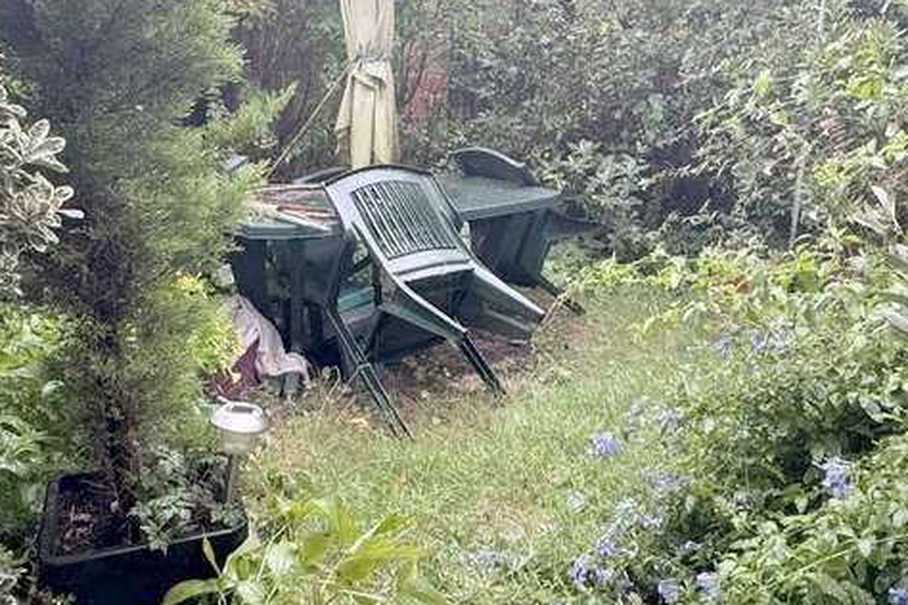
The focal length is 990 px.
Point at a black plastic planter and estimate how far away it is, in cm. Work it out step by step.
Location: (117, 571)
Endpoints: (41, 581), (244, 540)
Size in the image = √((244 - 41)² + (581 - 540)²) = 207 px
Physical size ≈ 43.1 cm
Depth = focal length × physical size / size in the image = 990 × 43.1 / 207 = 206.1 cm
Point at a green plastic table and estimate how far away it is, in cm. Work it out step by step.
Location: (313, 244)
Endpoints: (232, 267), (554, 215)
Size in the image = √((554 - 232)² + (267 - 215)²) = 326 px
Physical size ≈ 118.1 cm
Depth = focal length × physical size / size in the image = 990 × 118.1 / 326 = 358.6 cm
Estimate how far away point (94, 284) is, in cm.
215.7
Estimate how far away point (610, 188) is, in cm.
532.2
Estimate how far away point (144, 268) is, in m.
2.196
